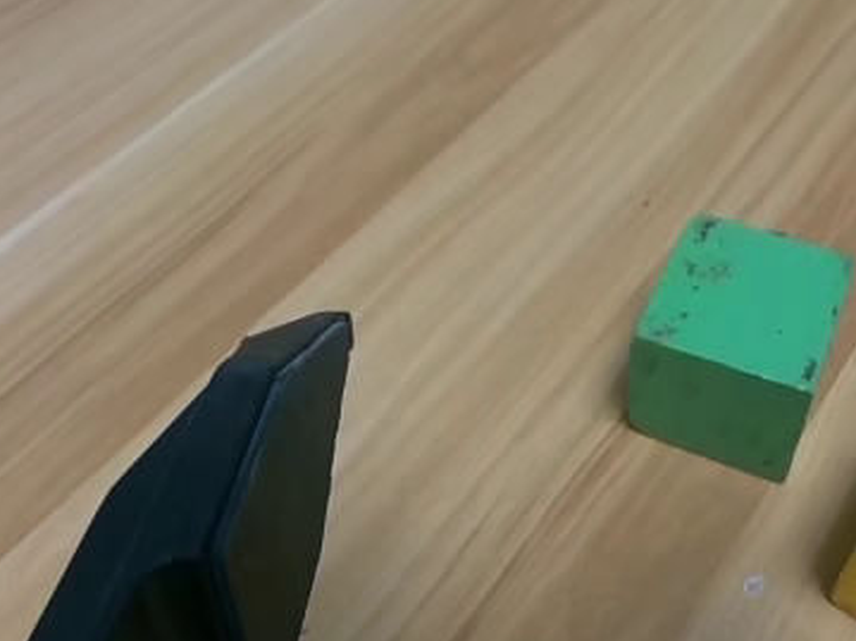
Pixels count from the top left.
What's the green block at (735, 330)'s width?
3.9 cm
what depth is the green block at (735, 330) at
20.3 cm
